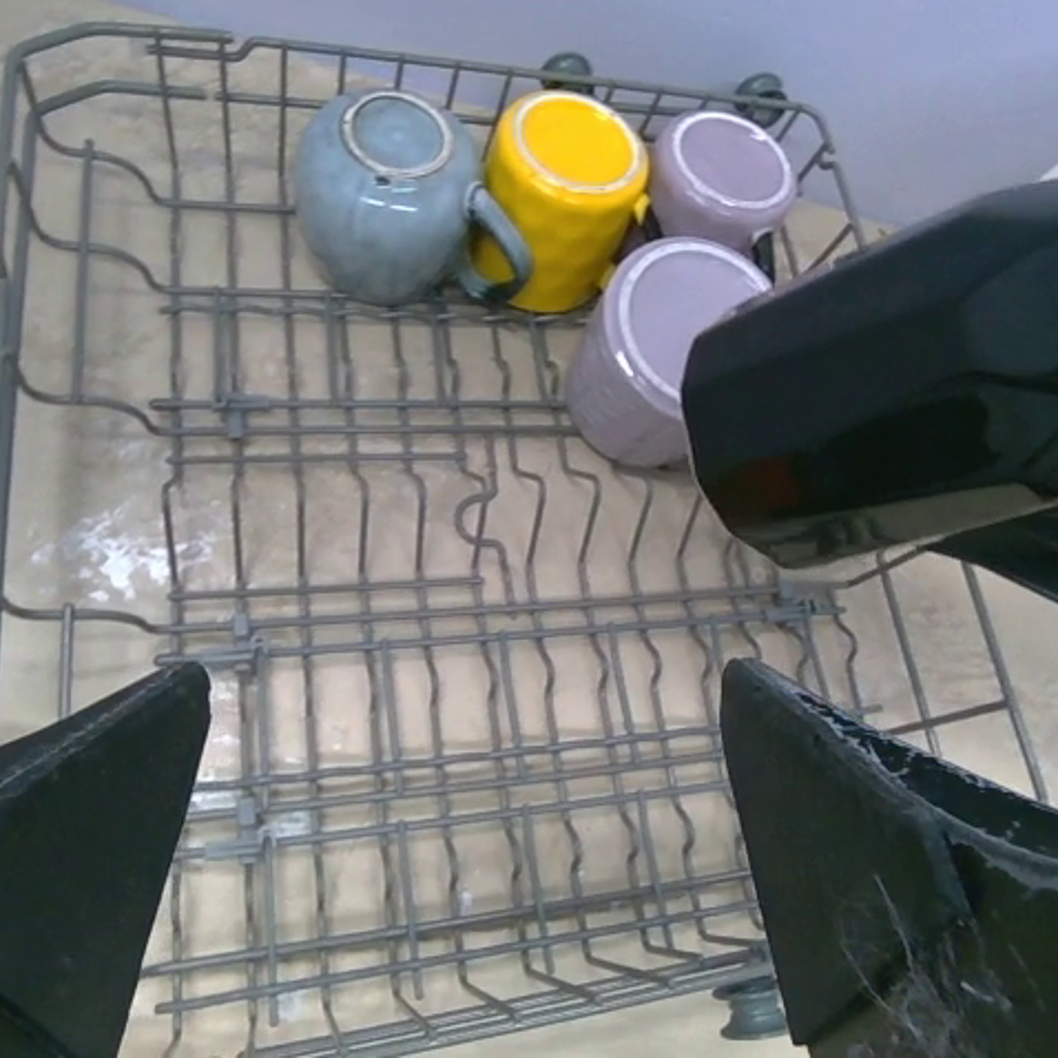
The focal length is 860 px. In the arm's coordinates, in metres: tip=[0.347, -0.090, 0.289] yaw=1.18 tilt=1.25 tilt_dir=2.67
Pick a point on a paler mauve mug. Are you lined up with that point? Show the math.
Paler mauve mug: pixel (656, 350)
Where the gripper would land, going straight down: (347, 818)
Gap right in the image ≈ 0.121 m
Gap up in the image ≈ 0.205 m
Image right, in the arm's axes = (cos(yaw), sin(yaw)) = (cos(1.18), sin(1.18)) = (0.381, 0.925)
Image up, in the arm's axes = (-sin(yaw), cos(yaw)) = (-0.925, 0.381)
Move = gap right × image right + gap up × image up = 0.121 × (0.381, 0.925) + 0.205 × (-0.925, 0.381) = (-0.144, 0.190) m
Target = tip + move = (0.347, -0.090) + (-0.144, 0.190) = (0.203, 0.100) m
Length of the move = √((-0.144)² + 0.190²) = 0.238 m
Lined up (within 0.02 m)? 0.238 ≥ 0.02, so no
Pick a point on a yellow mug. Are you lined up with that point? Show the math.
Yellow mug: pixel (567, 173)
Where the gripper would land, going straight down: (347, 818)
Gap right in the image ≈ 0.078 m
Gap up in the image ≈ 0.301 m
Image right, in the arm's axes = (cos(yaw), sin(yaw)) = (cos(1.18), sin(1.18)) = (0.381, 0.925)
Image up, in the arm's axes = (-sin(yaw), cos(yaw)) = (-0.925, 0.381)
Move = gap right × image right + gap up × image up = 0.078 × (0.381, 0.925) + 0.301 × (-0.925, 0.381) = (-0.249, 0.187) m
Target = tip + move = (0.347, -0.090) + (-0.249, 0.187) = (0.098, 0.097) m
Length of the move = √((-0.249)² + 0.187²) = 0.311 m
Lined up (within 0.02 m)? 0.311 ≥ 0.02, so no
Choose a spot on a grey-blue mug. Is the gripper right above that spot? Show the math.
Grey-blue mug: pixel (379, 191)
Where the gripper would land, going straight down: (347, 818)
Gap right in the image ≈ -0.013 m, after correcting for the viewing angle (in raw pixels, the point is right of the landing spot)
Gap up in the image ≈ 0.271 m
Image right, in the arm's axes = (cos(yaw), sin(yaw)) = (cos(1.18), sin(1.18)) = (0.381, 0.925)
Image up, in the arm's axes = (-sin(yaw), cos(yaw)) = (-0.925, 0.381)
Move = gap right × image right + gap up × image up = -0.013 × (0.381, 0.925) + 0.271 × (-0.925, 0.381) = (-0.256, 0.091) m
Target = tip + move = (0.347, -0.090) + (-0.256, 0.091) = (0.091, 0.001) m
Length of the move = √((-0.256)² + 0.091²) = 0.272 m
Lined up (within 0.02 m)? 0.272 ≥ 0.02, so no
